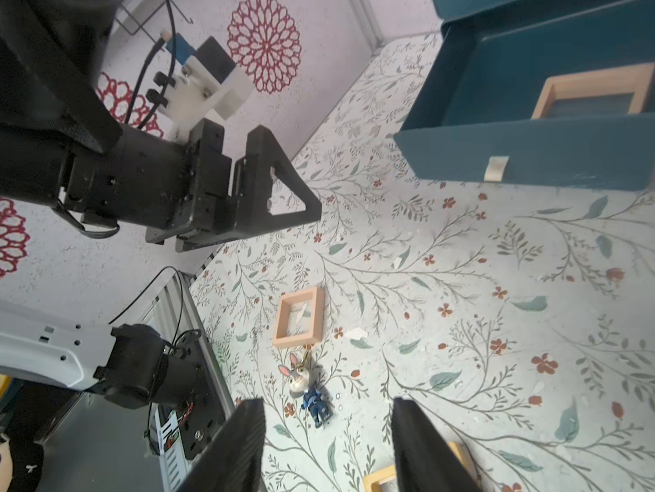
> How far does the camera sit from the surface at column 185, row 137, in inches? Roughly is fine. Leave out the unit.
8
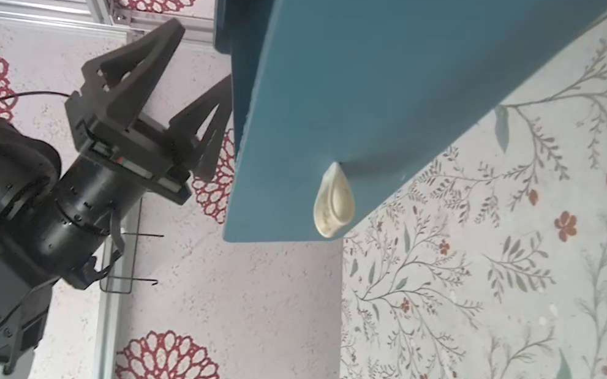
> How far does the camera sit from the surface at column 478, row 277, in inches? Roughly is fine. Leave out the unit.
14
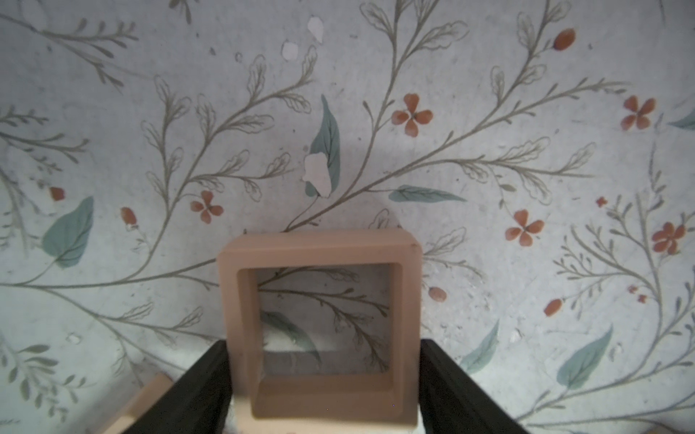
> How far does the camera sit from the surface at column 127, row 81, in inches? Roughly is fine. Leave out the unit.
4
